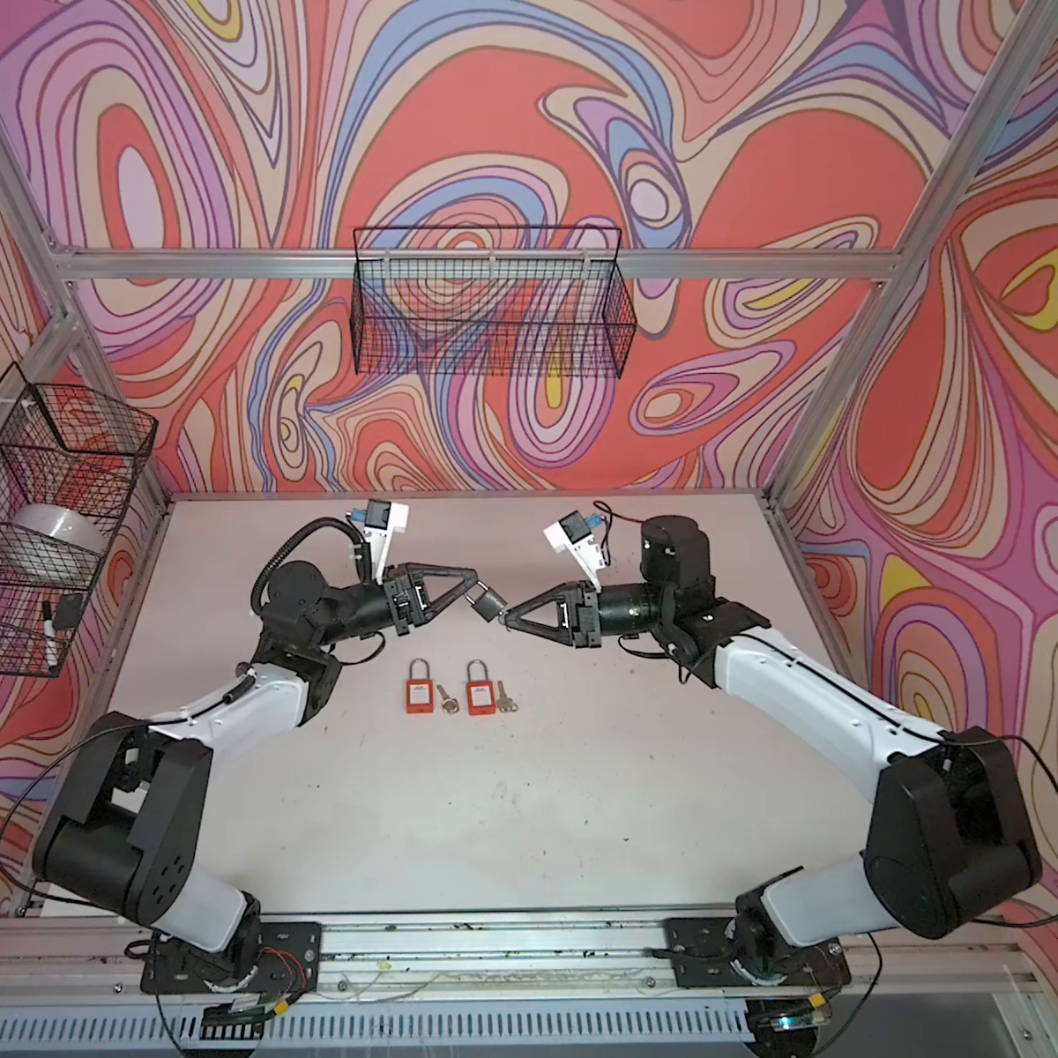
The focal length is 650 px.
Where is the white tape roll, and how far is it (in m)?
(64, 528), 0.748 m
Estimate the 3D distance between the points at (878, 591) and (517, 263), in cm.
74.2
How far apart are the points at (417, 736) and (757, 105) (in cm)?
93.6
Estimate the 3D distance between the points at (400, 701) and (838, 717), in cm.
58.8
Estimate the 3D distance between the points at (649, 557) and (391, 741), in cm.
45.7
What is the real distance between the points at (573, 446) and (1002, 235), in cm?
63.7
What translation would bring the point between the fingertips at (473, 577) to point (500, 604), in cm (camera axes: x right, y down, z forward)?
3.1, 3.1, 0.6
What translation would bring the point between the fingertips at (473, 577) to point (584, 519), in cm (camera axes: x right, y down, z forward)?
12.3, -6.4, -0.9
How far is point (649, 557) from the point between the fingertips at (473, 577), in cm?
19.0
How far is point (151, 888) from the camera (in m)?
0.44
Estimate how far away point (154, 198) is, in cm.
87.1
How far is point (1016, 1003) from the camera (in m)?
0.72
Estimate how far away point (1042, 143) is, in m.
0.74
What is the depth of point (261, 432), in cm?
116.4
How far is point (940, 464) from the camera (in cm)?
87.2
